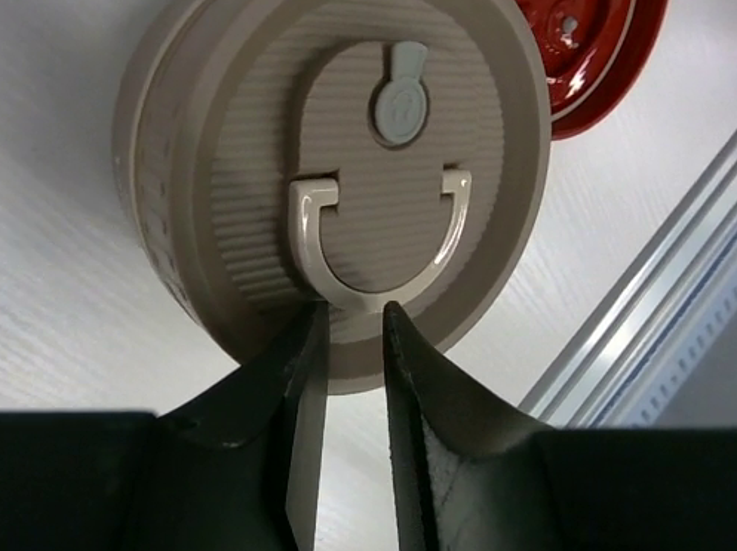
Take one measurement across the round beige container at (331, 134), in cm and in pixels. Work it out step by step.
Real size ≈ 11.1 cm
Edges: (148, 256), (535, 50)
Size in the image = √((535 - 148)² + (256 - 50)²) = 438 px
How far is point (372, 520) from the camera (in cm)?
28.5
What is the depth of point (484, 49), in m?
0.148
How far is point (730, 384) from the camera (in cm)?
46.3
